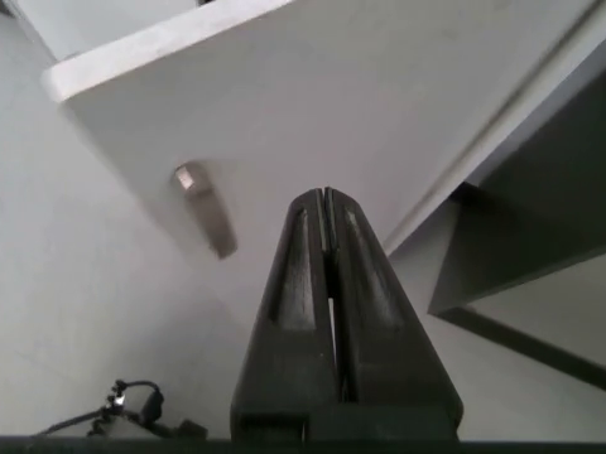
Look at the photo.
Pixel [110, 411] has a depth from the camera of 91.6 cm.
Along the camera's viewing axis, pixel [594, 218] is 48.9 cm out.
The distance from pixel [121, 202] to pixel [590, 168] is 100.9 cm.
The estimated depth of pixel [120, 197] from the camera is 108.3 cm.
